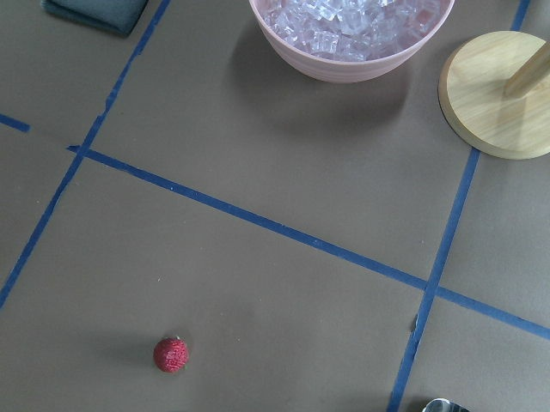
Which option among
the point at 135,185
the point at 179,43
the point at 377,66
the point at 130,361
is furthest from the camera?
the point at 179,43

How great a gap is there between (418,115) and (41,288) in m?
0.437

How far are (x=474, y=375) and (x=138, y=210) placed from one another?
1.213 ft

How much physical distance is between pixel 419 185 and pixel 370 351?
0.175 m

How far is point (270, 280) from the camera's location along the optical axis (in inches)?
15.74

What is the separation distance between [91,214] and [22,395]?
0.610ft

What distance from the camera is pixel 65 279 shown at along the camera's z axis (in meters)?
0.408

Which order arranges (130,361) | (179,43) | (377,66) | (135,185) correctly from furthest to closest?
(179,43)
(135,185)
(130,361)
(377,66)

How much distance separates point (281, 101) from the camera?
446mm

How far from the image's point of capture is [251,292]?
1.305 ft

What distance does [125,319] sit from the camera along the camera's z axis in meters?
0.396

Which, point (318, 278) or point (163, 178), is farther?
point (163, 178)

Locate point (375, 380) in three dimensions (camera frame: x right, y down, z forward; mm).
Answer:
(93, 166, 374)

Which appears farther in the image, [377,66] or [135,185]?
[135,185]

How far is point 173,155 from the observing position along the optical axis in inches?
17.14

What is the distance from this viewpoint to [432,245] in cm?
40.2

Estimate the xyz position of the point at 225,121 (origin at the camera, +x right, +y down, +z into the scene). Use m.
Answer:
(-0.056, -0.093, 0.443)

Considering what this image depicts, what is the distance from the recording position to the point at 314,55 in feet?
1.294

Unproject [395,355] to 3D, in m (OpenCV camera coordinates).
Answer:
(0.114, 0.144, 0.378)

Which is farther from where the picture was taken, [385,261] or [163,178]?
[163,178]

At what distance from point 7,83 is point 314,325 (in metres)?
0.446

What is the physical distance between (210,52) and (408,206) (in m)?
0.284

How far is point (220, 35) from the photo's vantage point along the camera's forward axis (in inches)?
18.46
